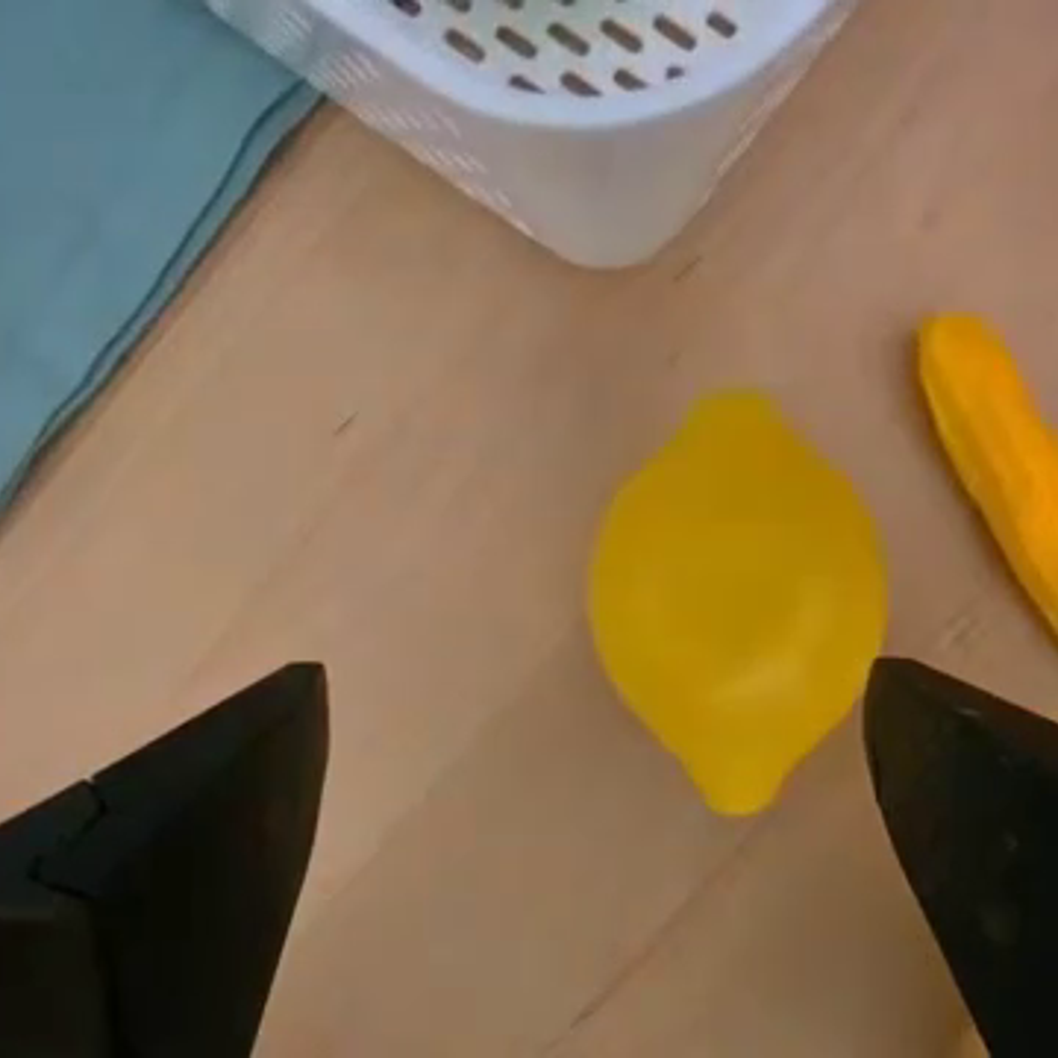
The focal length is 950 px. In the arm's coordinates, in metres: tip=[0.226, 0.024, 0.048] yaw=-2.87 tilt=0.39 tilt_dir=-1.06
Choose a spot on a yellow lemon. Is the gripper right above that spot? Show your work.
Yellow lemon: pixel (733, 577)
Spot straight below the gripper: (577, 659)
Error right in the picture ≈ 0.022 m
Error up in the picture ≈ 0.015 m
Picture right, in the arm's axes = (cos(yaw), sin(yaw)) = (cos(-2.87), sin(-2.87)) = (-0.963, -0.268)
Picture up, in the arm's axes = (-sin(yaw), cos(yaw)) = (0.268, -0.963)
Move = error right × picture right + error up × picture up = 0.022 × (-0.963, -0.268) + 0.015 × (0.268, -0.963) = (-0.017, -0.020) m
New position = tip + move = (0.226, 0.024) + (-0.017, -0.020) = (0.209, 0.004) m
Length of the move = √((-0.017)² + (-0.020)²) = 0.026 m
Lined up (within 0.02 m)? 0.026 ≥ 0.02, so no
